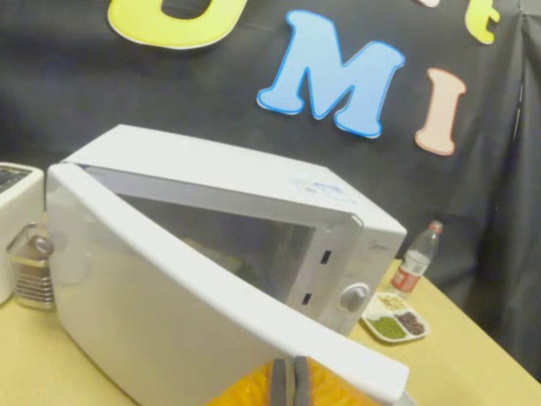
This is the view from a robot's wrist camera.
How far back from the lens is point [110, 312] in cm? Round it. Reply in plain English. 23 centimetres.
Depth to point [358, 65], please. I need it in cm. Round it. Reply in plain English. 74 centimetres.
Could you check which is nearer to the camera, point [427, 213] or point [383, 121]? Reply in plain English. Point [383, 121] is nearer the lens.
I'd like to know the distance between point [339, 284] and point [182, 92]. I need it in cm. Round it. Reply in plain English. Best guess: 54 centimetres.
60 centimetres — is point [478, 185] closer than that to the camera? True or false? false
